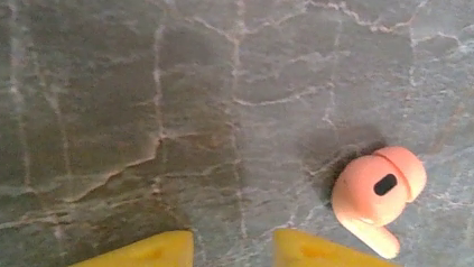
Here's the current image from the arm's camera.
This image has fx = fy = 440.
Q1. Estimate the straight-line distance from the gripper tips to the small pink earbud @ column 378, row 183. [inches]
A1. ~1.4 inches

